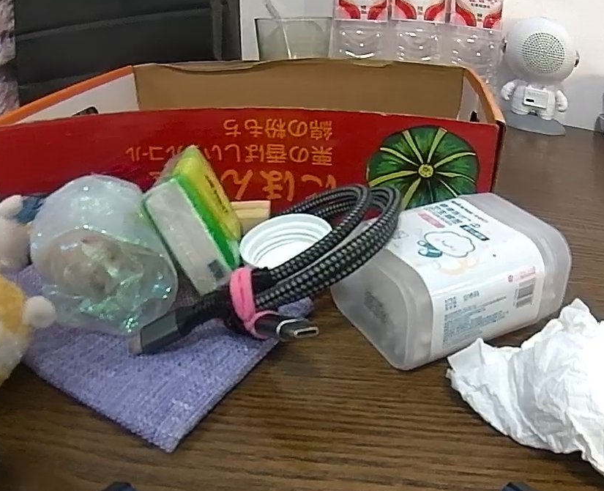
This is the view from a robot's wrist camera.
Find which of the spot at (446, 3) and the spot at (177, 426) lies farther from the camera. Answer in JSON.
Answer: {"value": "spot at (446, 3)"}
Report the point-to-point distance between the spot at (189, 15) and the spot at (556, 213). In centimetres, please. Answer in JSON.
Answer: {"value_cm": 40.9}
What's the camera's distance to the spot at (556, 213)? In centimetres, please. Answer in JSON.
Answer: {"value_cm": 35.0}
